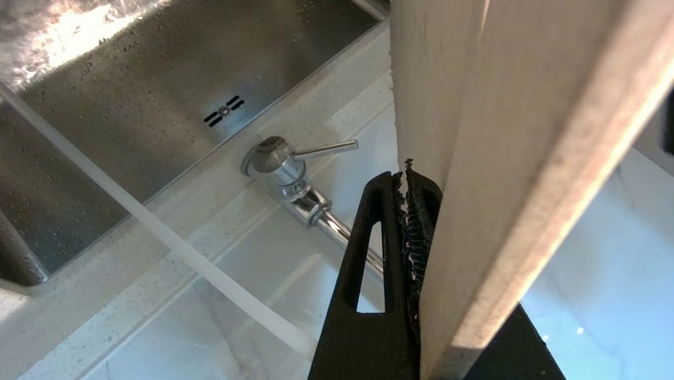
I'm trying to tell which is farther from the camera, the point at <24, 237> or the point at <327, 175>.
the point at <327, 175>

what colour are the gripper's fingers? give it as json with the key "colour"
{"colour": "black"}

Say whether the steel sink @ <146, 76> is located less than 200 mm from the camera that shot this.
no

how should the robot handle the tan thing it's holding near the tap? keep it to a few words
grip it steadily, keep it dry

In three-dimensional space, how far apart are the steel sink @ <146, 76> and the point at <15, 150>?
153 mm

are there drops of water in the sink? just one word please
yes

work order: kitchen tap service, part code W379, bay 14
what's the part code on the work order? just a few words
W379

